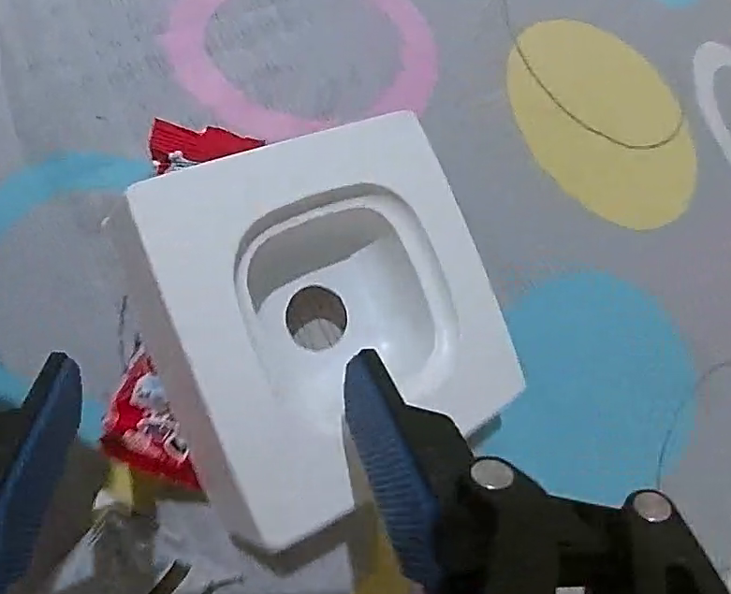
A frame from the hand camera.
| sensor-to-white tray at (318, 315) distance | 7.0 in |
| pixel (197, 476)–the white tray at (318, 315) distance | 2.4 in |
| depth to pixel (607, 113) | 9.5 in |
